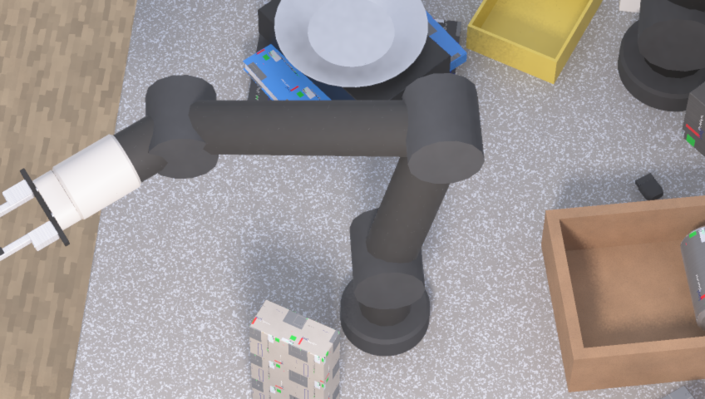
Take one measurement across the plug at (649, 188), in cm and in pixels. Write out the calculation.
Actual size ≈ 3.3 cm
Edge pixels: (641, 177), (657, 198)
Size in pixels = sqrt((657 - 641)^2 + (198 - 177)^2) = 26 px
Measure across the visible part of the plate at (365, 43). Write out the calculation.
Actual size ≈ 17.4 cm
Edge pixels: (278, 43), (424, 43)
Size in pixels = 424 - 278 = 146 px
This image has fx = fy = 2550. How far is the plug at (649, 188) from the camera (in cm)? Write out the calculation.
Depth = focal length * actual size / size in pixels = 2550 * 3.3 / 26 = 323.7 cm
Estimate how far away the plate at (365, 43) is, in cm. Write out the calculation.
Depth = focal length * actual size / size in pixels = 2550 * 17.4 / 146 = 303.9 cm
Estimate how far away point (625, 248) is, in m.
3.005
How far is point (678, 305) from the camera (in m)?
2.962
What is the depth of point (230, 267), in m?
2.989
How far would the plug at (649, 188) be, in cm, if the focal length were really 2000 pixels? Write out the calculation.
Depth = focal length * actual size / size in pixels = 2000 * 3.3 / 26 = 253.8 cm
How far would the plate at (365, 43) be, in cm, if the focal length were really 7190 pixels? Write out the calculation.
Depth = focal length * actual size / size in pixels = 7190 * 17.4 / 146 = 856.9 cm
